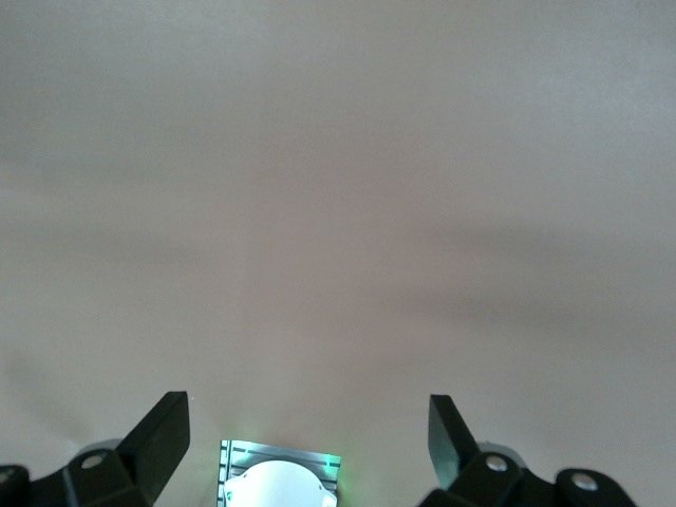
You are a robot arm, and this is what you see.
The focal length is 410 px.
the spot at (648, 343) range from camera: 0.57 metres
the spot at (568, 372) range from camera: 0.59 metres
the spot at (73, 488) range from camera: 0.10 metres
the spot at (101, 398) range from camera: 0.64 metres
